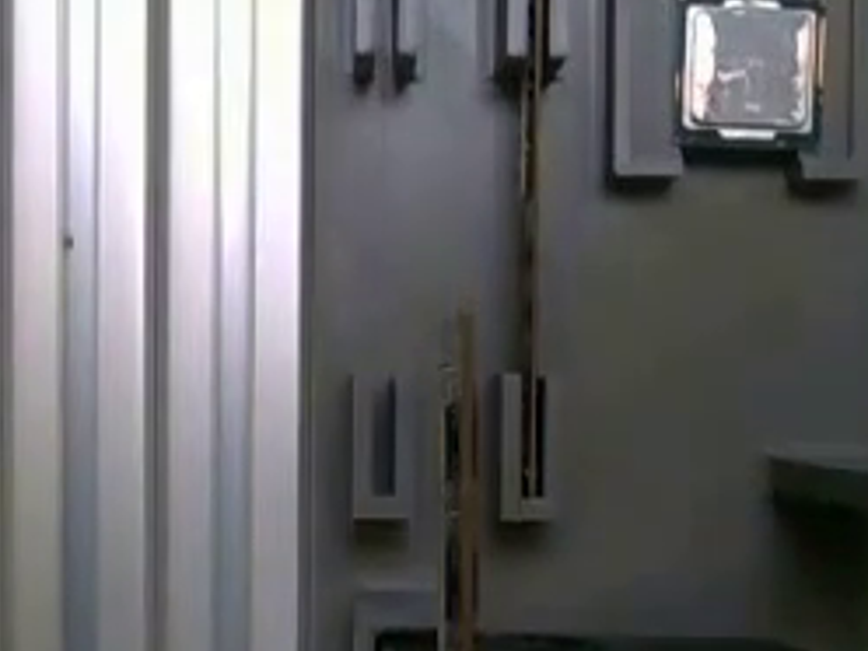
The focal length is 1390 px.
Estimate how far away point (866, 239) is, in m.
0.350
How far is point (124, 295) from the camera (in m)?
0.353
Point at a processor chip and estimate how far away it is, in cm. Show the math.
Location: (747, 92)
Edge pixels: (680, 73), (817, 73)
Size in pixels = 817 - 680 = 137 px
Real size ≈ 3.4 cm
Distance = focal length · real size / size in pixels = 1390 · 3.4 / 137 = 34.5 cm
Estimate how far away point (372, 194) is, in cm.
34.7
